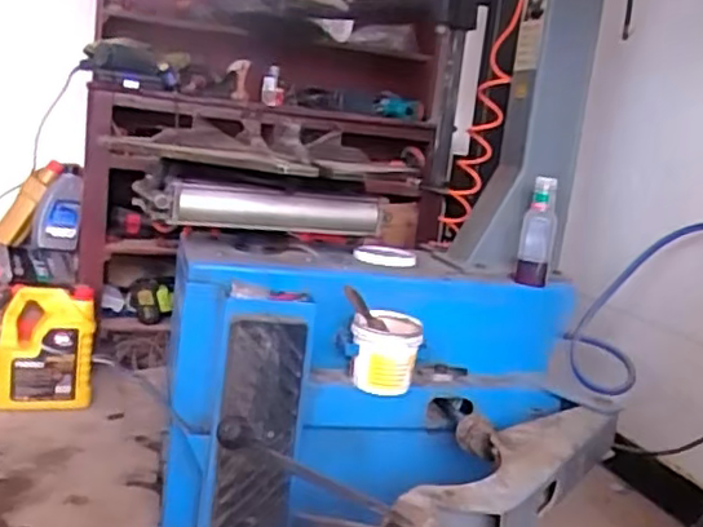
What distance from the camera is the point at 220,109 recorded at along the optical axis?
7.076 ft

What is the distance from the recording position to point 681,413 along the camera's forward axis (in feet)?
6.396

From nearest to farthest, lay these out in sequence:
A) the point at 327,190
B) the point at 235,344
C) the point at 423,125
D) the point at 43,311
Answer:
the point at 235,344
the point at 327,190
the point at 43,311
the point at 423,125

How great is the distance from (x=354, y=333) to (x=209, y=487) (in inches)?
13.63

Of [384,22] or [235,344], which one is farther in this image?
[384,22]

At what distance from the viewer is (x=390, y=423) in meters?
1.391

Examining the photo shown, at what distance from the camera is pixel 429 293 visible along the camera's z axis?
1.439 metres

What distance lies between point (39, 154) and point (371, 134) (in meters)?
0.989

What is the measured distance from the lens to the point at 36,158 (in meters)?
2.271

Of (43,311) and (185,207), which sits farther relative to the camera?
(43,311)

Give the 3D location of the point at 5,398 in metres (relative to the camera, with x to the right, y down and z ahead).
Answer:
(-0.865, 0.338, 1.940)

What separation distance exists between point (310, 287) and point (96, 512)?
23.90 inches

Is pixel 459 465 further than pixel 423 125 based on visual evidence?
No

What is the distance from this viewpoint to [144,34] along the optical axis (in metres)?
2.271

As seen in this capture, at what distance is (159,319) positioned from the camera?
224.9 cm

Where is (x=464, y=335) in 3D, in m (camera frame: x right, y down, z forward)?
(0.220, 0.140, 1.507)

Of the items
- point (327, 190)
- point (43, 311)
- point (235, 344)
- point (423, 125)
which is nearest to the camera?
point (235, 344)

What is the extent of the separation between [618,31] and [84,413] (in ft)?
5.286

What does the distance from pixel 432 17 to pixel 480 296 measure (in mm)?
1150

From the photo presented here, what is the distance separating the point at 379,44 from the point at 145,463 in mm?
1509

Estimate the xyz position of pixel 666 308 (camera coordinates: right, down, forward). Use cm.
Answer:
(77.0, 10.9, 189.3)

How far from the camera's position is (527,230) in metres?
1.476

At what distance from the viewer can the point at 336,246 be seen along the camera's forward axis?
1.510m
